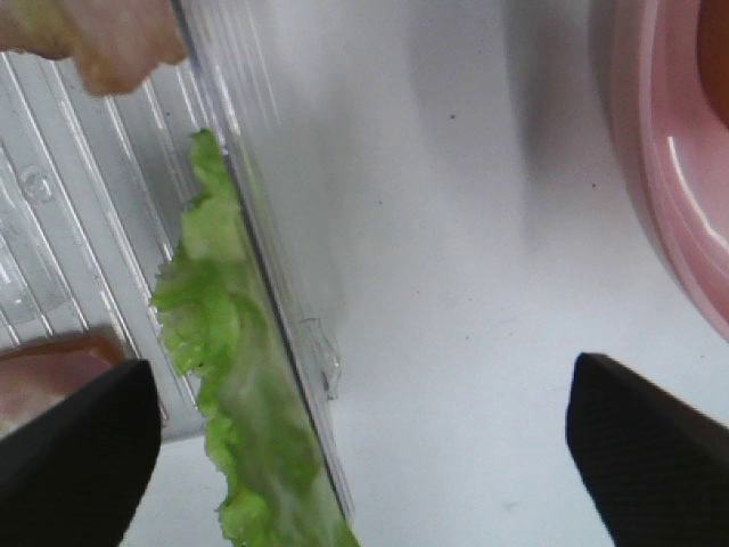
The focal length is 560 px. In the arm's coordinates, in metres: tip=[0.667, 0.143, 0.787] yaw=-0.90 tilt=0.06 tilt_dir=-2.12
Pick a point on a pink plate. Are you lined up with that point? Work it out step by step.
Pink plate: pixel (672, 141)
Spot straight below the gripper: (355, 274)
Error right in the picture ≈ 0.083 m
Error up in the picture ≈ 0.044 m
Picture right, in the arm's axes = (cos(yaw), sin(yaw)) = (cos(-0.90), sin(-0.90)) = (0.622, -0.783)
Picture up, in the arm's axes = (-sin(yaw), cos(yaw)) = (0.783, 0.622)
Move = error right · picture right + error up · picture up = 0.083 · (0.622, -0.783) + 0.044 · (0.783, 0.622) = (0.086, -0.038) m
New position = tip + move = (0.667, 0.143) + (0.086, -0.038) = (0.753, 0.105) m
Distance to move = √(0.086² + (-0.038)²) = 0.094 m
Lined up (within 0.02 m)? 0.094 ≥ 0.02, so no
